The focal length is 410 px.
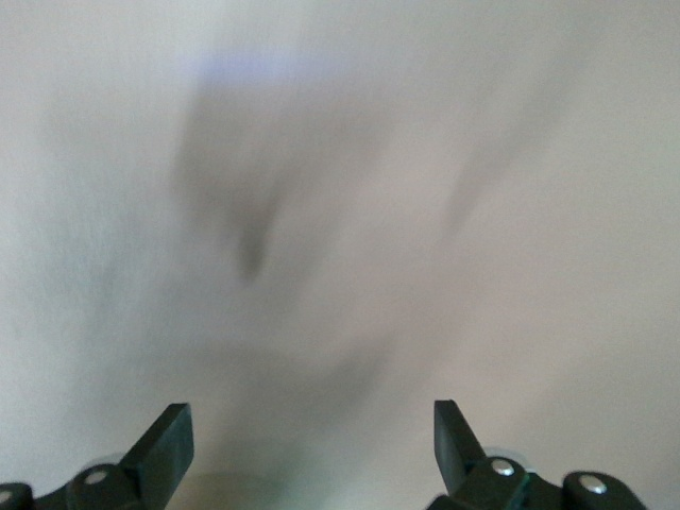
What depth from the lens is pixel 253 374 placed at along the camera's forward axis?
8.89 inches

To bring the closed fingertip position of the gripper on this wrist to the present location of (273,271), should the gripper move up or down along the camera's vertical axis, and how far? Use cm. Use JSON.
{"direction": "up", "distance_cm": 5.3}

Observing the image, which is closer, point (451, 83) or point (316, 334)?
point (451, 83)

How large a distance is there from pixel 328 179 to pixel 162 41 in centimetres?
8.2

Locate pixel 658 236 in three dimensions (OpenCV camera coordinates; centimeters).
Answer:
(19.6, -1.3, 25.2)

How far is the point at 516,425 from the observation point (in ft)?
1.014

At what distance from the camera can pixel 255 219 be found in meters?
0.185

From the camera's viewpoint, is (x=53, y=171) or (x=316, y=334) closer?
(x=53, y=171)

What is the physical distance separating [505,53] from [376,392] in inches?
7.73

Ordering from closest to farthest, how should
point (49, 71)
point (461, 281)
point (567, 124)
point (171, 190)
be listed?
point (49, 71), point (171, 190), point (567, 124), point (461, 281)

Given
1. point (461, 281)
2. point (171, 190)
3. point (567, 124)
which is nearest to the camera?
point (171, 190)

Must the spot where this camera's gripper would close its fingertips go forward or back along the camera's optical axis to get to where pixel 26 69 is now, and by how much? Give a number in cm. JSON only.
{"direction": "back", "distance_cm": 2.4}

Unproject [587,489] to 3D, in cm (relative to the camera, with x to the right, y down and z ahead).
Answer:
(5.6, 5.3, 9.3)

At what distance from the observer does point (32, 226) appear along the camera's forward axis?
0.164 metres

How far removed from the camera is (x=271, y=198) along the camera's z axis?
7.17 inches

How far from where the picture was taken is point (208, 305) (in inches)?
7.85

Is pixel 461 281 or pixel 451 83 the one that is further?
pixel 461 281

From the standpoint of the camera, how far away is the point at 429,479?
31.5cm

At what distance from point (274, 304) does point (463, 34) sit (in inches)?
5.87

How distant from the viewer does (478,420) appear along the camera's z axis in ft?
0.967

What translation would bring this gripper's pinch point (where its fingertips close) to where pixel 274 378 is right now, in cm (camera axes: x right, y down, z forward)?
(-2.7, 0.9, 6.7)

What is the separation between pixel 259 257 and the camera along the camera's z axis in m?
0.194

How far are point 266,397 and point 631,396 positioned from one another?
0.294 m

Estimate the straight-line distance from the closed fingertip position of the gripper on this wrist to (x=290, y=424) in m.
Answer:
0.099

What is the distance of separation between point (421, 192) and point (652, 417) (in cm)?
32.3

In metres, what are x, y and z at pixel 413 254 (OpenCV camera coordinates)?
(0.037, -0.001, 0.215)
